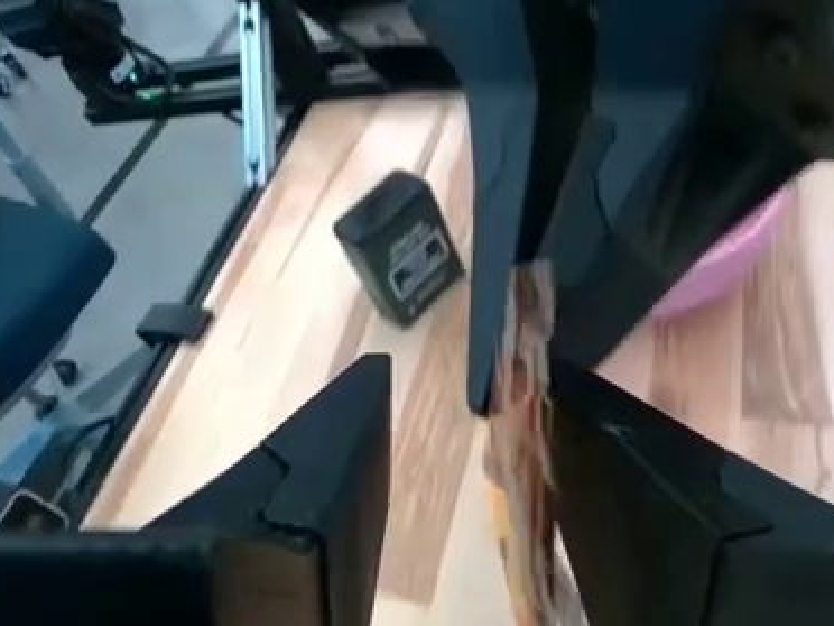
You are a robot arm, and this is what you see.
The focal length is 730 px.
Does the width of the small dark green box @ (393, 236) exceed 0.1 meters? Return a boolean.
false
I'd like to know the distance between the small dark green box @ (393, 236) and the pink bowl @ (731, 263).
about 0.178 meters
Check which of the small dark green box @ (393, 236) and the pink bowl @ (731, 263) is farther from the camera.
the small dark green box
